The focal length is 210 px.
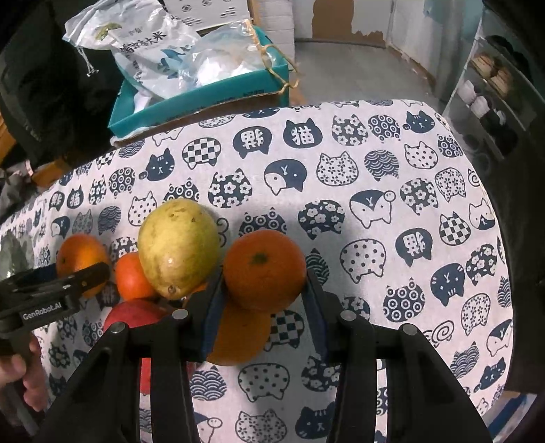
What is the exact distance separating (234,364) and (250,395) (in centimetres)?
4.9

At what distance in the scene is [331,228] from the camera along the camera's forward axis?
0.593 ft

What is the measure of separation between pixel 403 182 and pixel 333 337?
17.8 centimetres

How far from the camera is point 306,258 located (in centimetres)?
17.4

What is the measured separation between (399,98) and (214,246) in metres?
1.10

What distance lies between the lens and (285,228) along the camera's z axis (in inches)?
7.27

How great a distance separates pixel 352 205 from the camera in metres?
0.18

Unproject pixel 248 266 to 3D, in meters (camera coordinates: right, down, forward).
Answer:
(-0.010, 0.020, 0.094)

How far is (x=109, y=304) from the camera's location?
0.16 metres

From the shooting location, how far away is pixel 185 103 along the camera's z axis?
30.2cm

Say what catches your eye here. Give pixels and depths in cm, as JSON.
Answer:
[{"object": "teal box", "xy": [203, 89], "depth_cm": 29.2}]

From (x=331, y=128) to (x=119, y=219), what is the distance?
0.812 ft

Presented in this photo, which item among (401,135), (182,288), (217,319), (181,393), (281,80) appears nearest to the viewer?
(181,393)

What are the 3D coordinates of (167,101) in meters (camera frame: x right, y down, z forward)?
(-0.174, -0.201, 0.288)

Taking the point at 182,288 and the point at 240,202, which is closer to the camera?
the point at 182,288

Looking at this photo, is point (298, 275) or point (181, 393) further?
point (298, 275)

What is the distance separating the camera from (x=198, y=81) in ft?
1.02

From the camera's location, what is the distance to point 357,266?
0.545 feet
